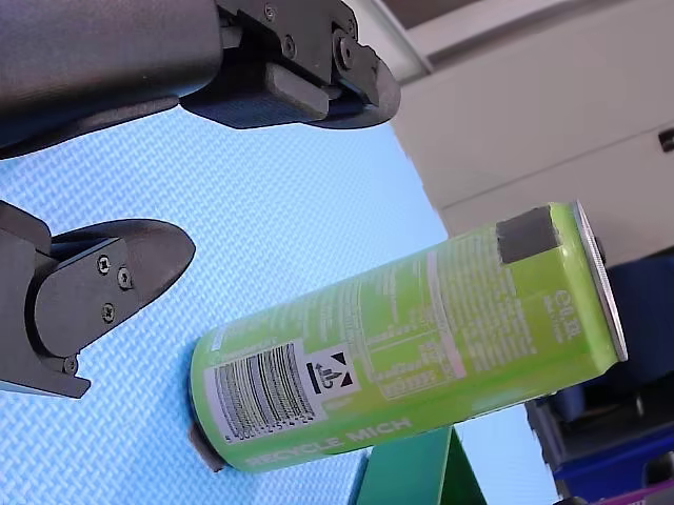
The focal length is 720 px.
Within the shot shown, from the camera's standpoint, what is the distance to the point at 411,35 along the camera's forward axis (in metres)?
2.330

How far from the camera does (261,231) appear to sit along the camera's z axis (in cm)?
33.5

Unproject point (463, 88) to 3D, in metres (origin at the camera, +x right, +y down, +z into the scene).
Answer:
(0.617, -0.698, 2.341)

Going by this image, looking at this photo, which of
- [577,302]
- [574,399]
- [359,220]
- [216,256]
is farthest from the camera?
[574,399]

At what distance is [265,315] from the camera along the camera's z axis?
0.242 metres

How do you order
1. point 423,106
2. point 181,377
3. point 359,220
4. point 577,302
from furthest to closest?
point 423,106 > point 359,220 > point 181,377 > point 577,302

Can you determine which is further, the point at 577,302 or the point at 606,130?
the point at 606,130

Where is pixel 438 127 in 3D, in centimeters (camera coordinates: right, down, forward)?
(53.4, -56.8, 242.3)

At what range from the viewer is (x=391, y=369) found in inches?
8.14

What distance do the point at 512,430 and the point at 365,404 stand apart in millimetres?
484

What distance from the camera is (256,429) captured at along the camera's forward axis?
0.755ft

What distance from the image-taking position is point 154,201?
266mm

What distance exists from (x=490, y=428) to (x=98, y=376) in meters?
0.438

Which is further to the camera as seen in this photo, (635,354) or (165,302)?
(635,354)

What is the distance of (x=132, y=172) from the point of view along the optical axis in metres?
0.258

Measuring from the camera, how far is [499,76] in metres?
2.277

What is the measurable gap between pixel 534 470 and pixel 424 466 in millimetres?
443

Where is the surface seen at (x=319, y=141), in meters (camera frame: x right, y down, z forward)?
(0.020, -0.093, 0.445)

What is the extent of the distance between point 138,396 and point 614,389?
233.2 centimetres

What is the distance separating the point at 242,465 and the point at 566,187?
2368mm

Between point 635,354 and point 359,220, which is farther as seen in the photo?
point 635,354

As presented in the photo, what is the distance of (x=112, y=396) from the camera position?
213 millimetres

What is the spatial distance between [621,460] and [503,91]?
156.2 cm
